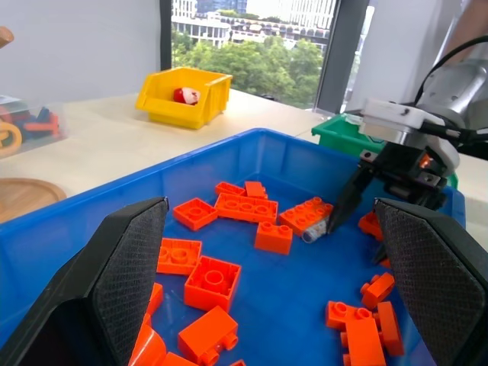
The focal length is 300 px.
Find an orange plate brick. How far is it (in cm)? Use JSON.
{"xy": [212, 332], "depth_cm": 17.7}
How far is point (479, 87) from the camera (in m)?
0.245
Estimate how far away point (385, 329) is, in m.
0.188
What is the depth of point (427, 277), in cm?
7.0
